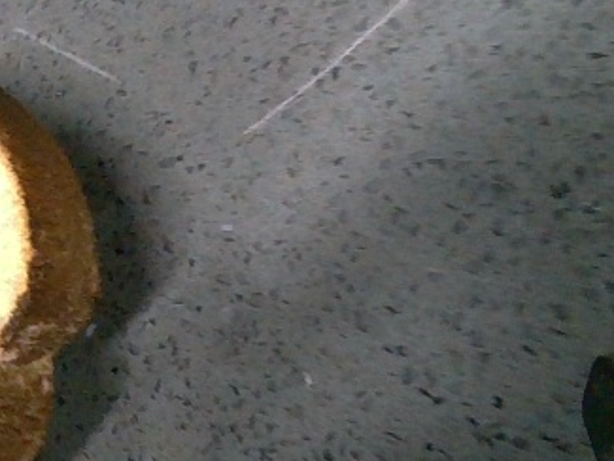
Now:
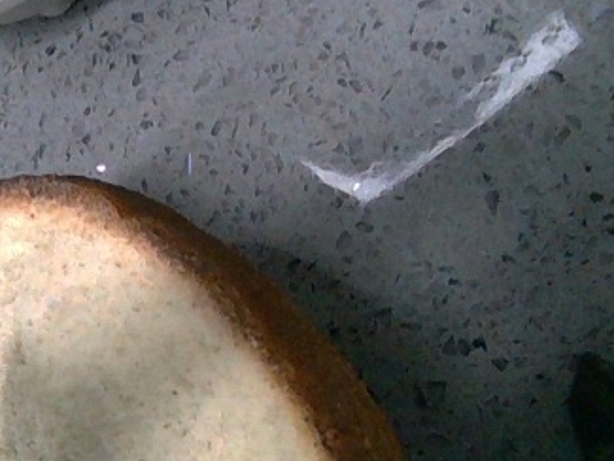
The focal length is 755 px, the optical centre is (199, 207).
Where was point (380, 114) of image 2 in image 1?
[134, 18]
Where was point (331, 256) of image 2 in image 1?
[101, 114]
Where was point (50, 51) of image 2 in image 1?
out of view
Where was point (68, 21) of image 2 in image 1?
out of view
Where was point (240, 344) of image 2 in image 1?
out of view
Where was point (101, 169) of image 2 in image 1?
out of view
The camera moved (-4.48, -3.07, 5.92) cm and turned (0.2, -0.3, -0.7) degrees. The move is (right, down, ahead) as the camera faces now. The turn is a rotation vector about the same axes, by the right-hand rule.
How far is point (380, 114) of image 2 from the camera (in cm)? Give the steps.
Same point in image 1: (134, 18)
Lens distortion: small
Without the rotation = (134, 18) rotated by (-0.2, 0.3, 0.7) degrees = (140, 20)
Parallax in x = 140 − 380 = -240 px
Pixels from centre = 140 − 199 = -59 px
Depth = (focal length × move right − pixels from centre × move ahead) ÷ parallax = (755 × (-4.48) − (-59) × 5.92) ÷ (-240) = (-3382.4 − (-349.28)) ÷ (-240) = -3033.12 ÷ (-240) = 12.6 cm
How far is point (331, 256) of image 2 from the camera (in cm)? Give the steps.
Same point in image 1: (101, 114)
Lens distortion: small
Without the rotation = (101, 114) rotated by (-0.2, 0.3, 0.7) degrees = (106, 116)
Parallax in x = 106 − 331 = -225 px
Pixels from centre = 106 − 199 = -93 px
Depth = (focal length × move right − pixels from centre × move ahead) ÷ parallax = (755 × (-4.48) − (-93) × 5.92) ÷ (-225) = (-3382.4 − (-550.56)) ÷ (-225) = -2831.84 ÷ (-225) = 12.6 cm
